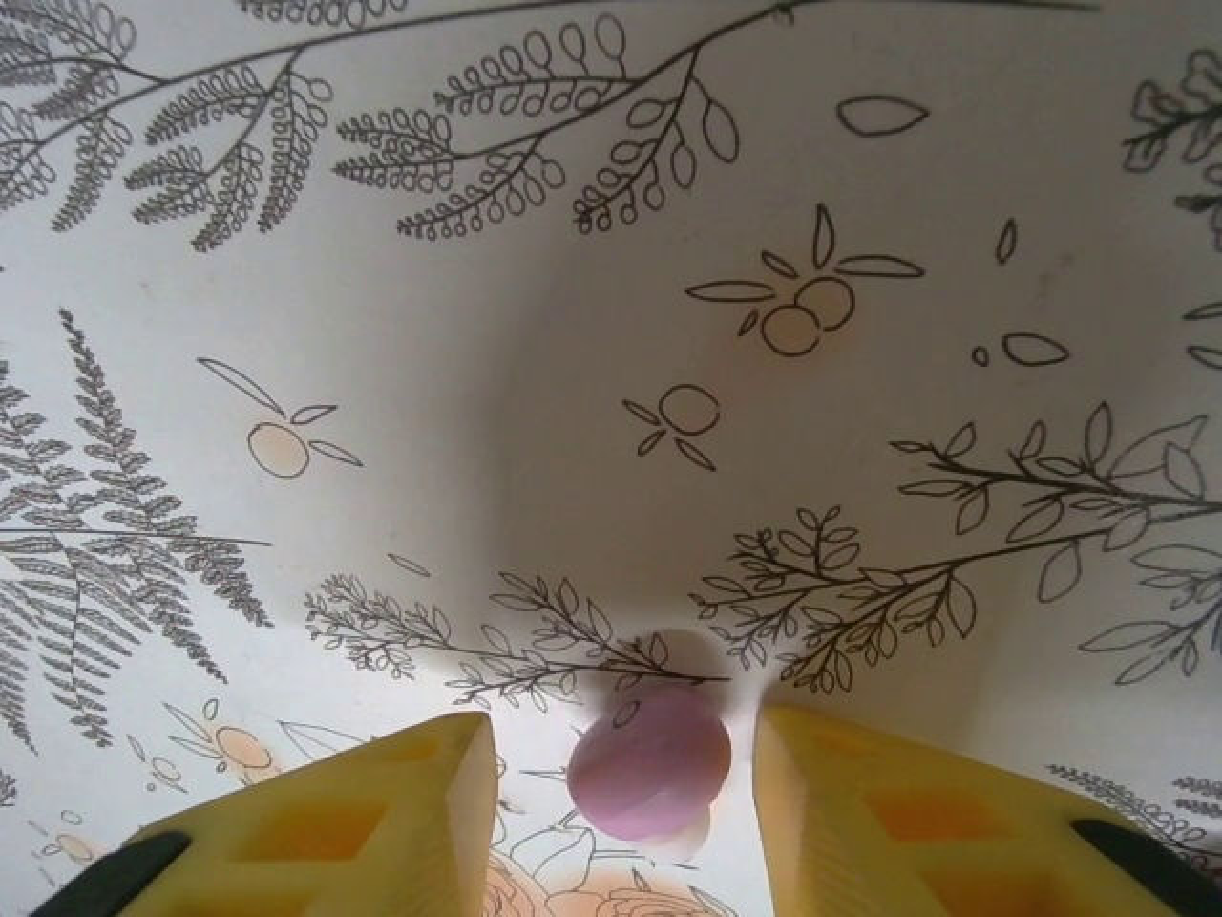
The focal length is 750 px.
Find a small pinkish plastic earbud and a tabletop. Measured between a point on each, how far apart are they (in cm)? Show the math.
Small pinkish plastic earbud: pixel (650, 768), depth ≈ 8.6 cm
Tabletop: pixel (575, 287), depth ≈ 7.1 cm
Difference across the image ≈ 5.3 cm
Depth difference = 8.6 − 7.1 = 1.5 cm
Total distance = √(difference across the image² + depth difference²) = √(5.3² + 1.5²) = 5.5 cm
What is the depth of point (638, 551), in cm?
8.5
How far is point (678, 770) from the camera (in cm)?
8.6
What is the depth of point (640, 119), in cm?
6.2
